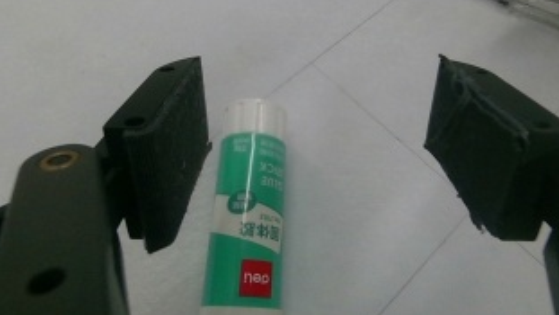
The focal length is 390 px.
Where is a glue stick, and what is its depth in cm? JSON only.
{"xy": [241, 310], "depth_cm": 11.3}
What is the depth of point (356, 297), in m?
0.136
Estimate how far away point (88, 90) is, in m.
0.176
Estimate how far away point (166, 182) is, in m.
0.084
